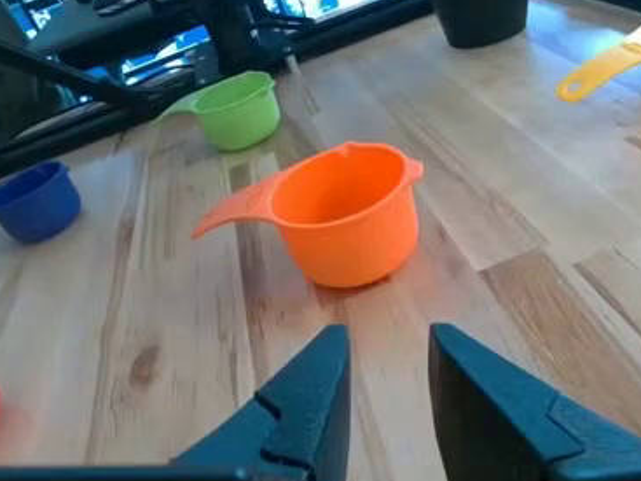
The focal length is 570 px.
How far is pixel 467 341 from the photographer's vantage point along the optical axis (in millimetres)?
95

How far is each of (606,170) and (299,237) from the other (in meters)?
0.20

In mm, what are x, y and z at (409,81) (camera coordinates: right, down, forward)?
(88, -156, 556)

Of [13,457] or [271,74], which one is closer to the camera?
[13,457]

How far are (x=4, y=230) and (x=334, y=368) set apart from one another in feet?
1.91

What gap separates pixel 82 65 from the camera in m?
1.04

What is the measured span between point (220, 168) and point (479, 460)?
1.568 feet

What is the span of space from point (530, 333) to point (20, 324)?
0.36 m

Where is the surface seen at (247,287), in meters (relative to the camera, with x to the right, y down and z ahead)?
(-0.047, 0.031, 0.370)

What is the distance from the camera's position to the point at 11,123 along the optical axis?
4.401 feet

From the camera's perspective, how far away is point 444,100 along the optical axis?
0.50m

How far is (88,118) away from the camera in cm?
73.3

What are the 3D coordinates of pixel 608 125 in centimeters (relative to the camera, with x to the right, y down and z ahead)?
(20.1, -8.0, 38.7)

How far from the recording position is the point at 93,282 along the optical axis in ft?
1.43

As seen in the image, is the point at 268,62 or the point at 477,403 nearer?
the point at 477,403

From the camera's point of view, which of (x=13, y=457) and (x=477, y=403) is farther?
(x=13, y=457)

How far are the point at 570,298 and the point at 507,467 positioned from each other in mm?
233

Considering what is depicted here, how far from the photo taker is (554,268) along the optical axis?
0.970ft

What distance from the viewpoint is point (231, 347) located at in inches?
12.92

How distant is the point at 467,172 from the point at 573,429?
13.67 inches

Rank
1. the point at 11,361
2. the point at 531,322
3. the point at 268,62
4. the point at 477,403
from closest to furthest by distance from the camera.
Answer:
the point at 477,403, the point at 531,322, the point at 11,361, the point at 268,62

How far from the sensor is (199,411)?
0.30 meters

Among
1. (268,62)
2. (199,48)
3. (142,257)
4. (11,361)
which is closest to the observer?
(11,361)
